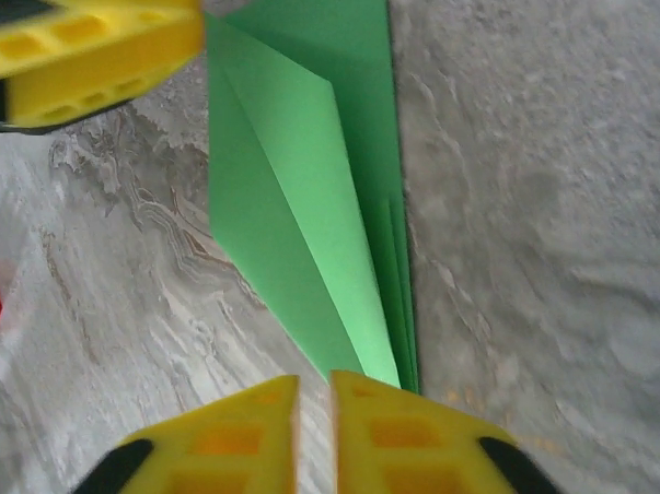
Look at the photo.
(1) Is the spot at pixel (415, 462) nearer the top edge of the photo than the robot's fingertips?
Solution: No.
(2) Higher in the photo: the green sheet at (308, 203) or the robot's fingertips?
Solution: In the photo, the green sheet at (308, 203) appears higher than the robot's fingertips.
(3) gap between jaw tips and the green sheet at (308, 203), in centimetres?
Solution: Close to 8.4 cm.
